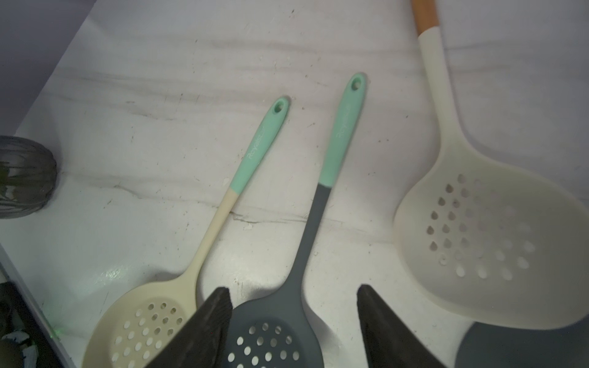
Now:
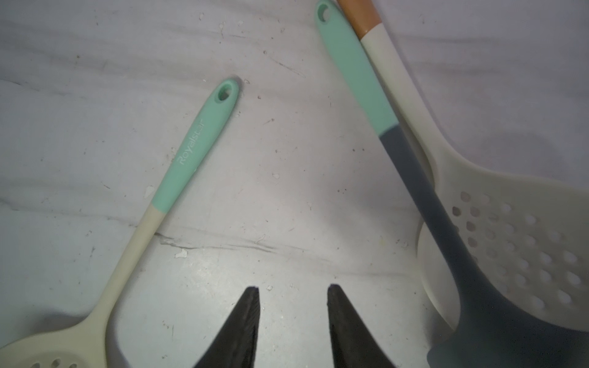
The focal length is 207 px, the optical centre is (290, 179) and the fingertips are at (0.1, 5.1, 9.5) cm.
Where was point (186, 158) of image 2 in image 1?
[253, 154]
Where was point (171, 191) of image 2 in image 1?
[243, 179]
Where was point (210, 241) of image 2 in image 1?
[269, 217]
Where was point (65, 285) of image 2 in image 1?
[169, 251]
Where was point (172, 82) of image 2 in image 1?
[242, 104]
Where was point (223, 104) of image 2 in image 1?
[278, 114]
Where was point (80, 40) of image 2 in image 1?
[182, 84]
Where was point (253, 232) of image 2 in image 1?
[301, 209]
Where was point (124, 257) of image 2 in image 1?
[211, 227]
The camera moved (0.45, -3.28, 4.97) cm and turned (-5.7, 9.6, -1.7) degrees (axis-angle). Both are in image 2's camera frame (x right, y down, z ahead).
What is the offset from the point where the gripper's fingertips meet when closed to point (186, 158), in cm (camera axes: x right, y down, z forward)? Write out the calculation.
Match in image 1: (253, 154)
Lens distortion: small
Without the rotation = (253, 154) rotated by (5.7, -9.6, 1.7) degrees = (216, 129)
Parallax in x = 216 − 186 = 30 px
Pixels from centre = 216 − 290 = -74 px
Depth = (focal length × move right − pixels from centre × move ahead) / parallax = (207 × 0.45 − (-74) × 4.97) / 30 = (93.15 − (-367.78)) / 30 = 460.93 / 30 = 15.4 cm
Right of the camera = (x − centre x) × depth / focal length = (186 − 290) × 15.4 / 207 = -7.7 cm
Down from the camera = (y − centre y) × depth / focal length = (158 − 179) × 15.4 / 207 = -1.6 cm
Offset = (right, down, depth) − fingertips = (-7.7, -1.6, 15.4) − (0.1, 5.1, 9.5) = (-7.8, -6.7, 5.9) cm
Would closing now pinch that exact spot? no
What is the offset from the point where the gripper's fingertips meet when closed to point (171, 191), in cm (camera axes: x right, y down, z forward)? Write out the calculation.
Match in image 1: (243, 179)
Lens distortion: small
Without the rotation = (243, 179) rotated by (5.7, -9.6, 1.7) degrees = (205, 156)
Parallax in y = 156 − 191 = -35 px
Pixels from centre = 156 − 179 = -23 px
Depth = (focal length × move down − pixels from centre × move ahead) / parallax = (207 × (-3.28) − (-23) × 4.97) / (-35) = (-678.96 − (-114.31)) / (-35) = -564.65 / (-35) = 16.1 cm
Right of the camera = (x − centre x) × depth / focal length = (171 − 290) × 16.1 / 207 = -9.3 cm
Down from the camera = (y − centre y) × depth / focal length = (191 − 179) × 16.1 / 207 = 0.9 cm
Offset = (right, down, depth) − fingertips = (-9.3, 0.9, 16.1) − (0.1, 5.1, 9.5) = (-9.4, -4.2, 6.6) cm
Would closing now pinch that exact spot? no
